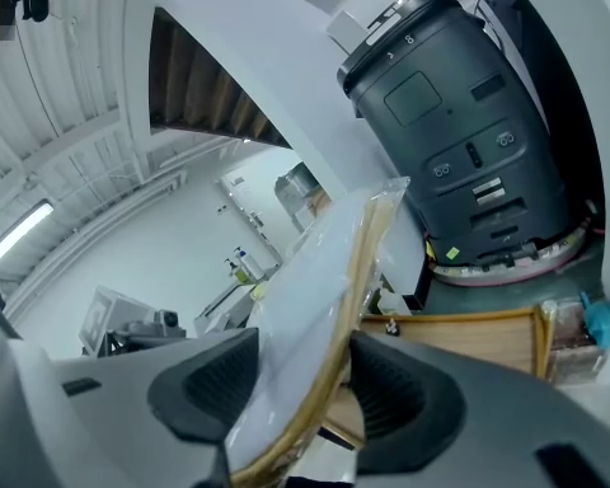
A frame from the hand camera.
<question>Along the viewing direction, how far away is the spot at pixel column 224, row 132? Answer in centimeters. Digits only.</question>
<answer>207.2</answer>
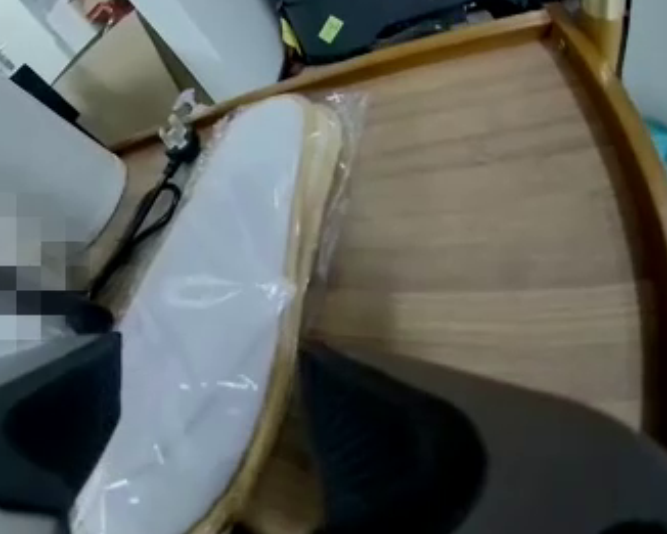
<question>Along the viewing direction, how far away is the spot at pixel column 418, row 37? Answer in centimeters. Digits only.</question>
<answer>54.2</answer>
